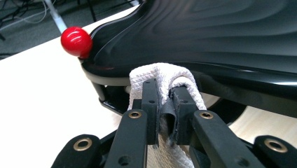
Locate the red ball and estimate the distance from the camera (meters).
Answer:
[75, 41], 0.154 meters

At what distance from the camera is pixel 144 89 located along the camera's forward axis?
9.2cm

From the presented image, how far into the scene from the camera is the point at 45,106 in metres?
0.272

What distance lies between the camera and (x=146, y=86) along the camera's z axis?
96 mm

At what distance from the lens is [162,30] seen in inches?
7.68

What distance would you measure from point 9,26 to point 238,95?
1910 mm

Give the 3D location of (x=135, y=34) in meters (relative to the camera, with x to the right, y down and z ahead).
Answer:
(-0.017, -0.068, 0.209)

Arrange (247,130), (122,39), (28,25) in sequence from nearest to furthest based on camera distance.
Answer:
(122,39), (247,130), (28,25)

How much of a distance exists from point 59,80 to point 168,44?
0.795ft

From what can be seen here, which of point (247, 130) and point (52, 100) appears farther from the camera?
point (52, 100)

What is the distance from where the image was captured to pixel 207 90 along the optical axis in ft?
0.425

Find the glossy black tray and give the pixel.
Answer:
[216, 31]

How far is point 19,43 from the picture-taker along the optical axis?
1259mm

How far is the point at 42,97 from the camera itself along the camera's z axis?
281 millimetres

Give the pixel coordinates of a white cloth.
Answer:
(159, 75)

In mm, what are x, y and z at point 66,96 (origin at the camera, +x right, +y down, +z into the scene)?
(-151, 25, 282)

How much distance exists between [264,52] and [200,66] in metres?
0.057

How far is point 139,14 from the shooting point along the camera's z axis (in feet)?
0.793

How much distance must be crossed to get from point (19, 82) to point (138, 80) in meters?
0.309

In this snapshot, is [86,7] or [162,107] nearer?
[162,107]
